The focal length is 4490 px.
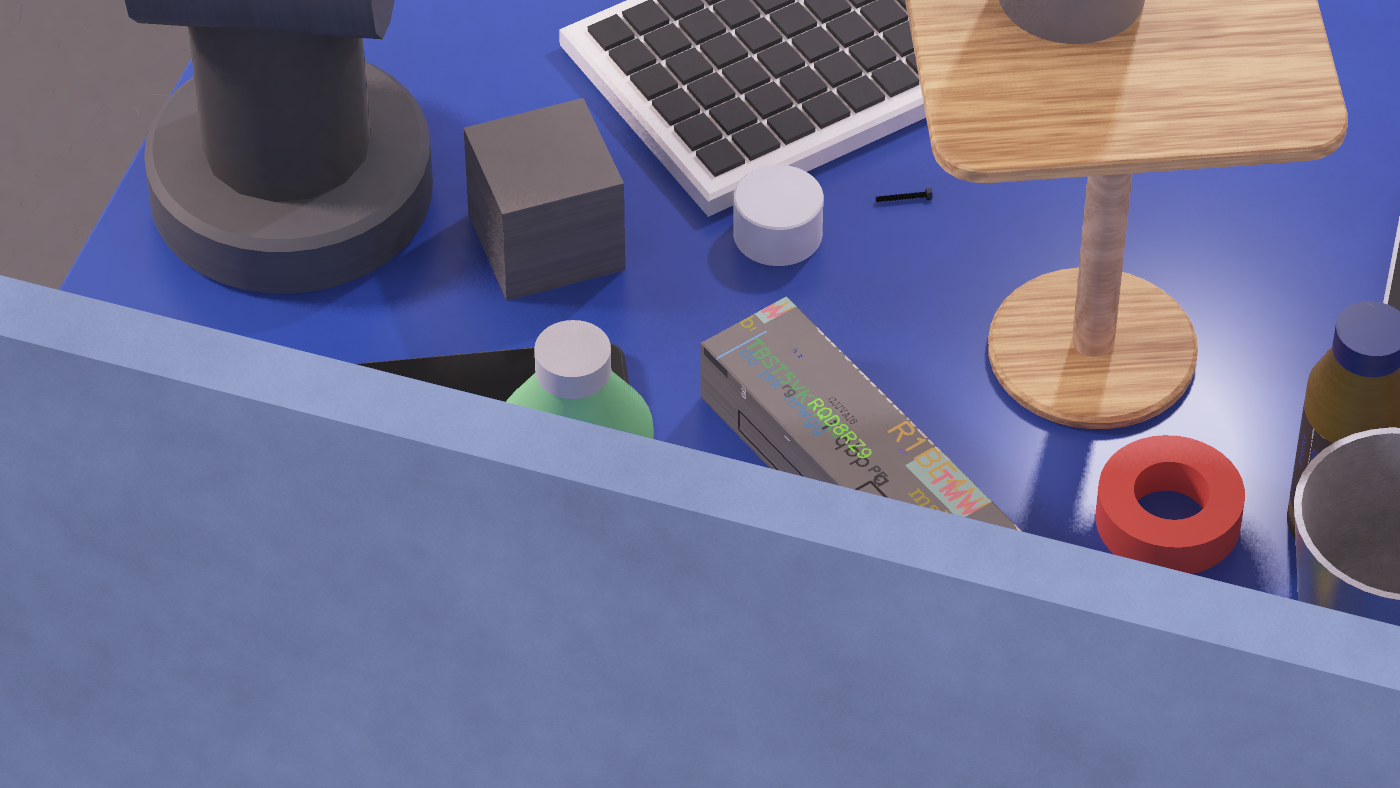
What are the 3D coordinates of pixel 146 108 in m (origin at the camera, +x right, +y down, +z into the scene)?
(-0.415, -0.214, 3.373)

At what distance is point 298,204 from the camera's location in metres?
1.983

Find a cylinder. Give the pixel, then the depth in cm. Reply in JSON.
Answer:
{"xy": [778, 215], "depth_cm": 199.3}

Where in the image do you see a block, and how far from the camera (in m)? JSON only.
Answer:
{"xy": [545, 198], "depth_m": 1.957}

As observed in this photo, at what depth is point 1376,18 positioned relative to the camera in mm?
2111

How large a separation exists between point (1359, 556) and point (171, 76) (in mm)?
1714

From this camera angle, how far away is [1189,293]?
1.996m

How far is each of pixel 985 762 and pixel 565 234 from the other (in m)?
0.805

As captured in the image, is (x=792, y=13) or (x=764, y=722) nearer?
(x=764, y=722)

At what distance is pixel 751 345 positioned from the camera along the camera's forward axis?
1927 mm

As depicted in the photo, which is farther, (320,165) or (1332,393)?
(320,165)

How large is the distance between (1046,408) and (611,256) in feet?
0.681

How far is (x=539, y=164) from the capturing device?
6.466 ft

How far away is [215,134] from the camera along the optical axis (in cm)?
197.1

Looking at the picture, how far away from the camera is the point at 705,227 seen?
2.022 meters

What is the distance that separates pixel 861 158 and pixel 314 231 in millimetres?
258

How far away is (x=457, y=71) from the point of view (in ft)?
6.849

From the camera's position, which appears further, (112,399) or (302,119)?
(302,119)

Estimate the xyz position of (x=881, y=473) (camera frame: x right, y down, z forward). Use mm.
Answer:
(76, 33, 1880)
